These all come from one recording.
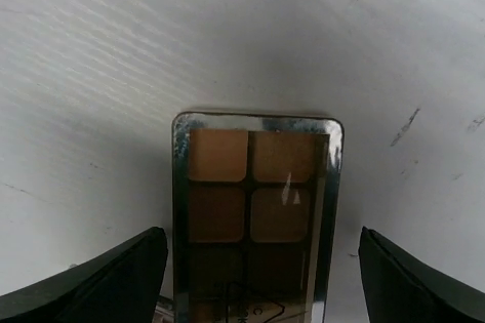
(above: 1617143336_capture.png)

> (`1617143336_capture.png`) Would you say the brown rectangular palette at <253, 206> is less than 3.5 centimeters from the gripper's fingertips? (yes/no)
Yes.
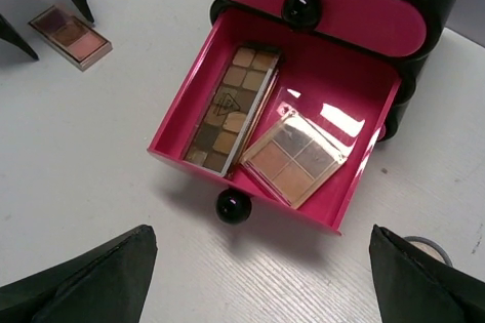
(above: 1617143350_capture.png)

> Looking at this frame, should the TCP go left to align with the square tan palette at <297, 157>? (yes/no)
No.
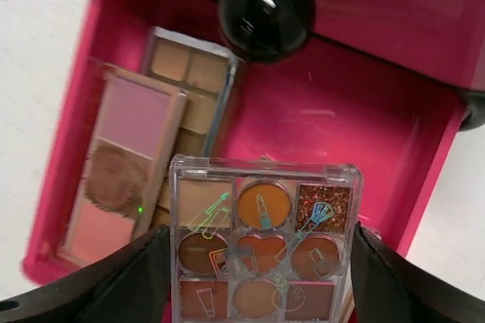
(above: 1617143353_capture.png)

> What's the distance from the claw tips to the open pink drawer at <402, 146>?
About 9.5 centimeters.
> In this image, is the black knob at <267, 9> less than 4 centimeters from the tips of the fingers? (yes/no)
No.
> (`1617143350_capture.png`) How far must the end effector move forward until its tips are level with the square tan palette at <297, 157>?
About 15.9 centimeters.
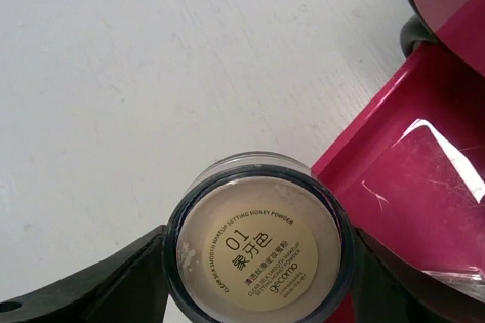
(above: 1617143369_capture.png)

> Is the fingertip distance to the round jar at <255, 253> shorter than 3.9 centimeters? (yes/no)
Yes.
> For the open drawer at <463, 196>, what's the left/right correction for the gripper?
9.3 centimeters right.
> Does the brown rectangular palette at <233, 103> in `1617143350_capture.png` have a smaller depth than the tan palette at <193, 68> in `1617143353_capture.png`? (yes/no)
No.
